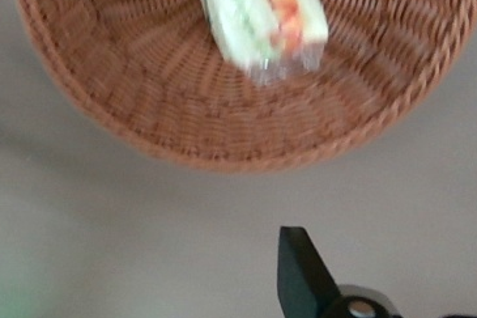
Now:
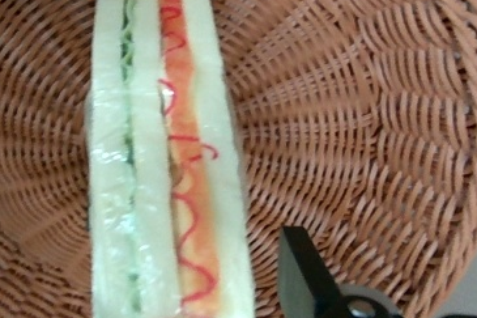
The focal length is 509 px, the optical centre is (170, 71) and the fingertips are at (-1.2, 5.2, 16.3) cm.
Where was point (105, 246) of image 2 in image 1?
[223, 11]
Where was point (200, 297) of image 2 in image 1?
[289, 19]
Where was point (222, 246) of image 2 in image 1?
out of view
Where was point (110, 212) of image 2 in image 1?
out of view
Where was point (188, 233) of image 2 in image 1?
out of view
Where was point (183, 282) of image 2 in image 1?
[277, 15]
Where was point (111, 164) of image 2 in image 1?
out of view
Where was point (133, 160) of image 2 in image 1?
out of view
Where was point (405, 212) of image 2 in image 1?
out of view
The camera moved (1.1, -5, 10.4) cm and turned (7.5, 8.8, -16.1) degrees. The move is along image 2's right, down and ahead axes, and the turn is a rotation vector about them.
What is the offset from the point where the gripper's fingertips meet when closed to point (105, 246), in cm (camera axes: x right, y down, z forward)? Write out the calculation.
Match in image 1: (223, 11)
Lens distortion: small
Without the rotation = (223, 11) rotated by (-7.5, -8.8, 16.1) degrees = (151, 83)
Shift in y = 83 − 246 = -163 px
Pixels from centre = 83 − 71 = 12 px
Depth = (focal length × move down − pixels from centre × move ahead) ÷ shift = (509 × (-5) − 12 × 10.4) ÷ (-163) = (-2545 − 124.8) ÷ (-163) = -2669.8 ÷ (-163) = 16.4 cm
Right of the camera = (x − centre x) × depth ÷ focal length = (105 − 170) × 16.4 ÷ 509 = -2.1 cm
Down from the camera = (y − centre y) × depth ÷ focal length = (246 − 71) × 16.4 ÷ 509 = 5.6 cm
From the fingertips = (right, down, depth) − fingertips = (-2.1, 5.6, 16.4) − (-1.2, 5.2, 16.3) = (-0.9, 0.4, 0.1) cm
Between the fingers? yes
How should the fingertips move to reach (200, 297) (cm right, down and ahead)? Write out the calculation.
Match in image 1: (289, 19)
Lens distortion: small
Without the rotation = (289, 19) rotated by (-7.5, -8.8, 16.1) degrees = (210, 109)
Shift in y = 109 − 297 = -188 px
Pixels from centre = 109 − 71 = 38 px
Depth = (focal length × move down − pixels from centre × move ahead) ÷ shift = (509 × (-5) − 38 × 10.4) ÷ (-188) = (-2545 − 395.2) ÷ (-188) = -2940.2 ÷ (-188) = 15.6 cm
Right of the camera = (x − centre x) × depth ÷ focal length = (200 − 170) × 15.6 ÷ 509 = 0.9 cm
Down from the camera = (y − centre y) × depth ÷ focal length = (297 − 71) × 15.6 ÷ 509 = 6.9 cm
From the fingertips = (right, down, depth) − fingertips = (0.9, 6.9, 15.6) − (-1.2, 5.2, 16.3) = (2.1, 1.7, -0.7) cm
Between the fingers? maybe
